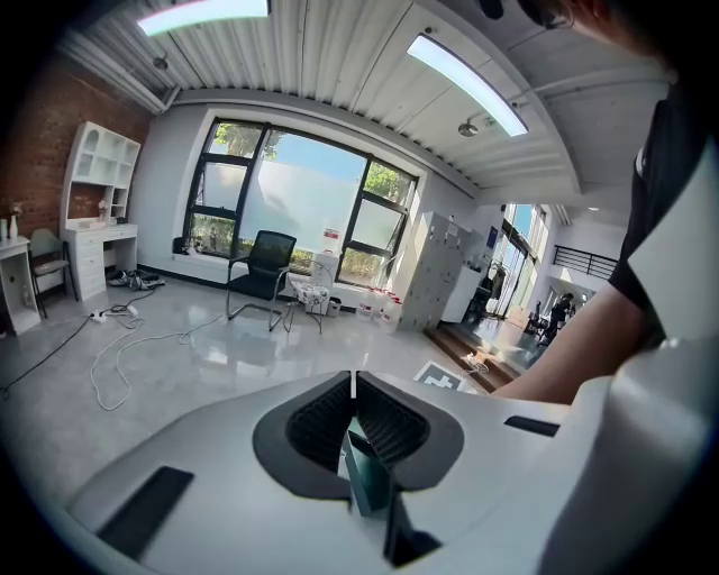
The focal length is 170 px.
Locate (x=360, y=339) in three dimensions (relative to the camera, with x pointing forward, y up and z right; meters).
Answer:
(2.005, -0.619, 0.062)

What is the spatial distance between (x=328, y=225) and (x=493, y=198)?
2.987 m

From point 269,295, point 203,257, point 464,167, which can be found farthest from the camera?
point 464,167

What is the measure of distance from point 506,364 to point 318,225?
135.80 inches

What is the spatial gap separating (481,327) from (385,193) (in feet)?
10.690

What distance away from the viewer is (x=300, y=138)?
2.007 meters

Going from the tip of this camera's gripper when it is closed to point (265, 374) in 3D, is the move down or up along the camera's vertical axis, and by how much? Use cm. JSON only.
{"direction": "down", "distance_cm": 59.8}

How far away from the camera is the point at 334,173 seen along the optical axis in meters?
2.315

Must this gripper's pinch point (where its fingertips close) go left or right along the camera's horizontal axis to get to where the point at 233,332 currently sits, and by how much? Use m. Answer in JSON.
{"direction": "left", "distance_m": 1.180}

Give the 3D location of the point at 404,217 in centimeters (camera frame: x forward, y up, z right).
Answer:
(278.0, 126.3, 88.0)

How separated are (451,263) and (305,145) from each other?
9.612ft

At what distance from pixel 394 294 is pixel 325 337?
50.41 inches

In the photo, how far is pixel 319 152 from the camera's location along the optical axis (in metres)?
2.152

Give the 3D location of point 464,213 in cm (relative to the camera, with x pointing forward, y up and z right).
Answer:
(277.9, 145.1, 211.5)

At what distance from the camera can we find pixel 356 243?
2722mm

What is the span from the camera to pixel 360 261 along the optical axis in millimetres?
2854

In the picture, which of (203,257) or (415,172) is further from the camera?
(415,172)

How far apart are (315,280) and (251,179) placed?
6.012ft

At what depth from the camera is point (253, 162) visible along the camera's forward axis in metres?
1.905

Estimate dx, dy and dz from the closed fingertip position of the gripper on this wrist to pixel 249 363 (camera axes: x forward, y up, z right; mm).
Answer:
(1046, -539, -840)

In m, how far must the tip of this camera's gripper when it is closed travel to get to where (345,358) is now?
1.617

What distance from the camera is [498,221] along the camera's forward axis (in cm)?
308.1

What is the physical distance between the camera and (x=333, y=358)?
5.038ft

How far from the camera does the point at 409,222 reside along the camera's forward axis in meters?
2.699

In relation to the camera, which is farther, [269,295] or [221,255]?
[221,255]

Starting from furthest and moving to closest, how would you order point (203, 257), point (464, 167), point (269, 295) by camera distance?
point (464, 167) → point (203, 257) → point (269, 295)

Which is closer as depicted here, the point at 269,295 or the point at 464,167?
the point at 269,295
